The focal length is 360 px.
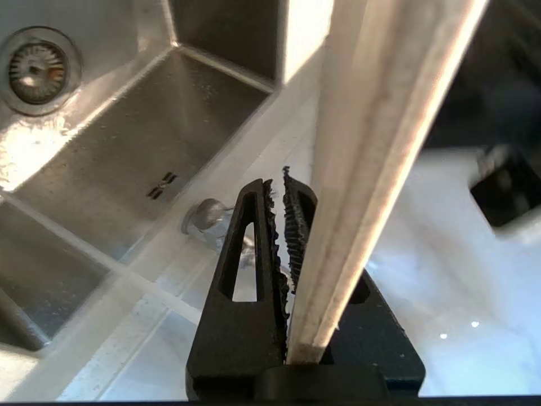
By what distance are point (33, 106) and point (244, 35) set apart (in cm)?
31.5

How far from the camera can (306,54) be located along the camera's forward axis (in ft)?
2.02

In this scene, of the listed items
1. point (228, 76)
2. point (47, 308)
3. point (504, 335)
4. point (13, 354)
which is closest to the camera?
point (13, 354)

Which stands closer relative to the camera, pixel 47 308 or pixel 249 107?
pixel 47 308

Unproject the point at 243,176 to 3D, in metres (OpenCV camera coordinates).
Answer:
(-0.050, -0.046, 0.626)

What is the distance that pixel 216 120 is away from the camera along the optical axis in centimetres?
56.7

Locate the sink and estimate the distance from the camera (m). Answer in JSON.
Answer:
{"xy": [119, 170], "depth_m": 0.511}

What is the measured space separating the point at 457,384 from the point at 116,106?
0.63 meters

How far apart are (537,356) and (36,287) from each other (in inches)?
26.15

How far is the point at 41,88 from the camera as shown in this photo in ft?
1.48

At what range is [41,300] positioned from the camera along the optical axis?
421 millimetres

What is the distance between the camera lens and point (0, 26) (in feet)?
1.23

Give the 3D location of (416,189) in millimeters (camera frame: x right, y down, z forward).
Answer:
(248, -24, 645)

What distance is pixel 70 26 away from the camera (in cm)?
44.8

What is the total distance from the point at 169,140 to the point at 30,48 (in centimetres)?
20.7

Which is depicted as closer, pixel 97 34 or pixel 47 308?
pixel 47 308

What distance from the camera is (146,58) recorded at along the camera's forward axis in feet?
1.92

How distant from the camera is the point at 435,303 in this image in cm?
54.8
